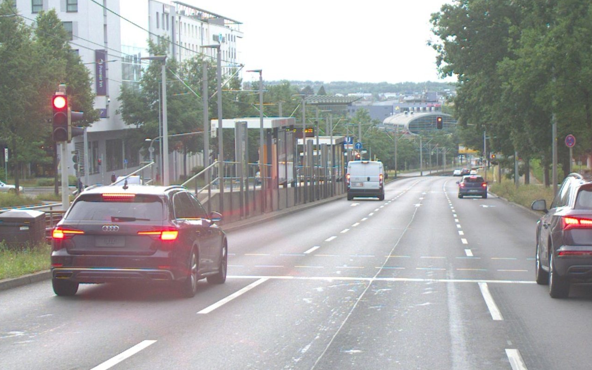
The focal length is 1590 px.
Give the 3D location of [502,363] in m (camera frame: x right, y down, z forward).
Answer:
(1.73, 1.48, 13.34)

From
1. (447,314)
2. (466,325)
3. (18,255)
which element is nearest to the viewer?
(466,325)

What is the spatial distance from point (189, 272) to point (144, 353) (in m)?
5.73

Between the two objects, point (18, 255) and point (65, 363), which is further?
point (18, 255)

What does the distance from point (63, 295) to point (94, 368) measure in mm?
7834

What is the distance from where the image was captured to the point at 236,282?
75.4 feet

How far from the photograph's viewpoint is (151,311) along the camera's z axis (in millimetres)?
18158

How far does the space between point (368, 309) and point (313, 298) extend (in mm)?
1676

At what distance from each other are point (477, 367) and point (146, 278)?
7.04 m

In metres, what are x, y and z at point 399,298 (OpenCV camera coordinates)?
(1.35, 1.46, 20.68)

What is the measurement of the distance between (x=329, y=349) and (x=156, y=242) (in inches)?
212

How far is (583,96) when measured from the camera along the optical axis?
67.6 m

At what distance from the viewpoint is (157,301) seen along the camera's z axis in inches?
779

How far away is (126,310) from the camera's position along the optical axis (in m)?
18.2

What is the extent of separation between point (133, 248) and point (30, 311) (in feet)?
6.05

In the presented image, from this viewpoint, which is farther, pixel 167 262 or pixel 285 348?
pixel 167 262

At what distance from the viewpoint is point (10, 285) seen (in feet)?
68.1

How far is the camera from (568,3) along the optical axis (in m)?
34.5

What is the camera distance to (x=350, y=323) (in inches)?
669

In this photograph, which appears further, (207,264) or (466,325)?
(207,264)

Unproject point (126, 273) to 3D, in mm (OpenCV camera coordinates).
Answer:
(-2056, 1060, 19209)

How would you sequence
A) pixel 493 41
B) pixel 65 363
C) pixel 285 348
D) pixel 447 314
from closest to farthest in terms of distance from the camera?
pixel 65 363 < pixel 285 348 < pixel 447 314 < pixel 493 41

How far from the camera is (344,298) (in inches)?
801
